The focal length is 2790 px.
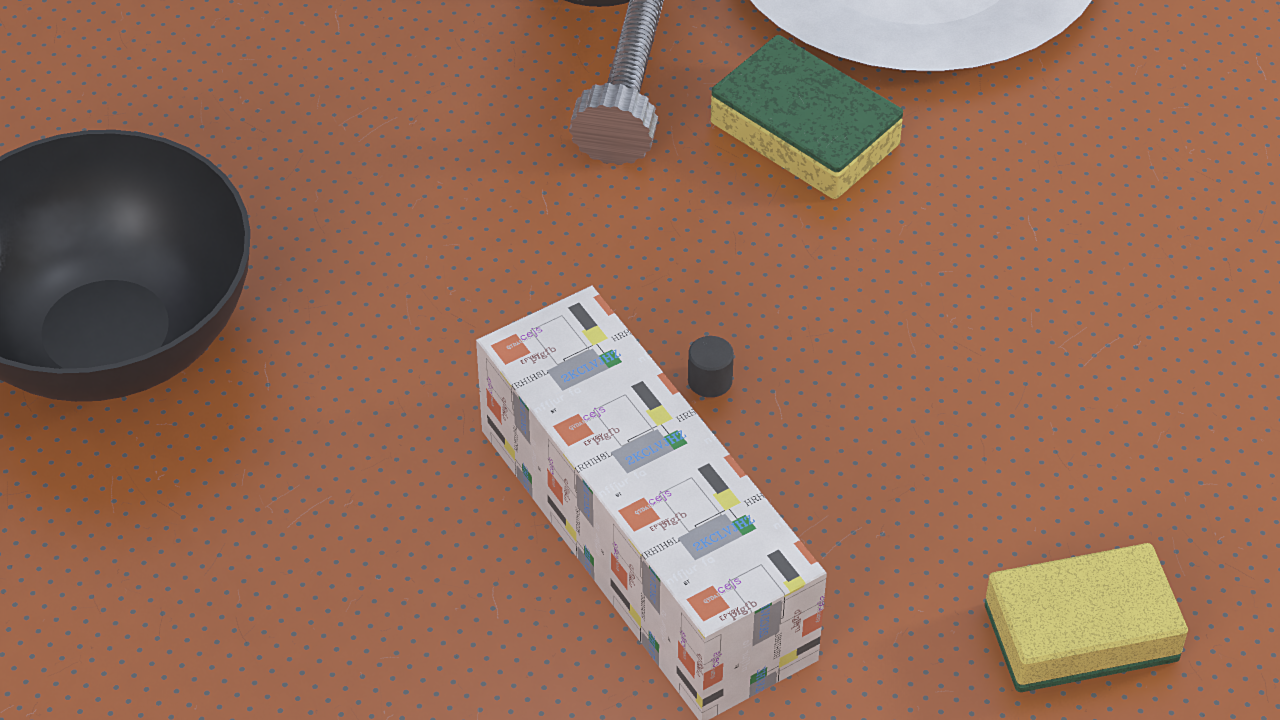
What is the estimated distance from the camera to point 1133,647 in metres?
1.364

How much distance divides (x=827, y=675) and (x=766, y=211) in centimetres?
31.1

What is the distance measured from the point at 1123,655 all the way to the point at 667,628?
0.225 meters

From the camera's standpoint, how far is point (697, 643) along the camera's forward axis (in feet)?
4.317

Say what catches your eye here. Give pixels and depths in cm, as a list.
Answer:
- bowl [113, 262]: 154.1 cm
- cylinder [710, 366]: 147.2 cm

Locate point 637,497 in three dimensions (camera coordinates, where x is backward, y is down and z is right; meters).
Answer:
(-1.353, 0.067, -0.001)

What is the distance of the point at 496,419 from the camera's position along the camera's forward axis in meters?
1.444

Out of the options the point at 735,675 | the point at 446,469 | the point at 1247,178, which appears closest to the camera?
the point at 735,675

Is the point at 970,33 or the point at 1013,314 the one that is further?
the point at 970,33

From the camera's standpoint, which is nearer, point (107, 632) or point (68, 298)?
point (107, 632)

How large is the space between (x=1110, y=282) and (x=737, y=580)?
34.1 centimetres

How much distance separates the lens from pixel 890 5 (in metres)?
1.678

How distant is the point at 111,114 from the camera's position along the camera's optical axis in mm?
1623

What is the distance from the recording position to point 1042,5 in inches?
65.64

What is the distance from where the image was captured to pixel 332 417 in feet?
4.861

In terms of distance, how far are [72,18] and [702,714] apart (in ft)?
2.025

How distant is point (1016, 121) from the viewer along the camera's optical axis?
162.2 cm

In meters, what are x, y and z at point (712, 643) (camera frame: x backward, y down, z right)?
(-1.311, 0.133, 0.034)
